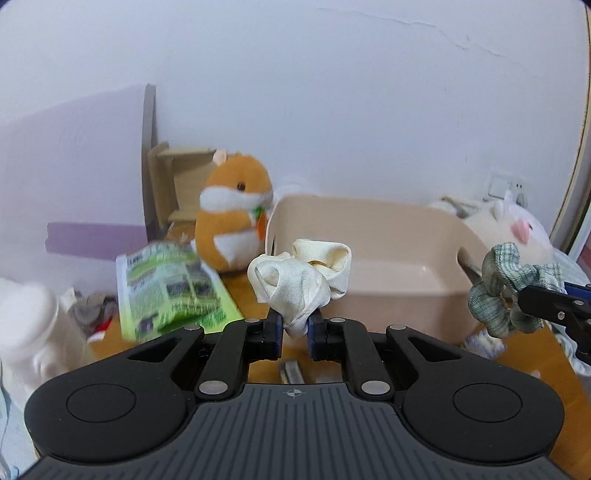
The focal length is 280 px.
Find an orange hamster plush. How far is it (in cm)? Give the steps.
Location: (236, 195)
Endpoints: (223, 272), (243, 154)
Size in the image = sqrt((243 - 223)^2 + (272 - 154)^2) = 120 px
Real size ≈ 16.9 cm
Distance from the camera = focal length * real size / size in the image = 280 * 16.9 / 120 = 39.4 cm
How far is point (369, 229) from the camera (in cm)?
43.5
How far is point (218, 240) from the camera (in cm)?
35.8
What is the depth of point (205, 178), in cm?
53.1
